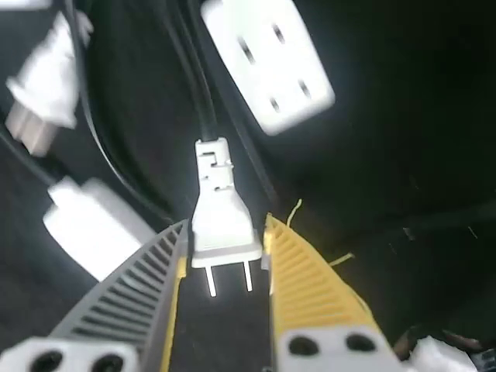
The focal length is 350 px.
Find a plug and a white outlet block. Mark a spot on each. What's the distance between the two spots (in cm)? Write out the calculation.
Plug: at (43, 89), depth ≈ 14.2 cm
White outlet block: at (260, 38), depth ≈ 13.4 cm
Difference across the image ≈ 8.8 cm
Depth difference = 14.2 − 13.4 = 0.8 cm
Straight-line distance = √(difference across the image² + depth difference²) = √(8.8² + 0.8²) = 8.8 cm
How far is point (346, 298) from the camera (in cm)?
8.9
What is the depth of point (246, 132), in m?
0.155
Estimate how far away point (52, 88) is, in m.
0.142
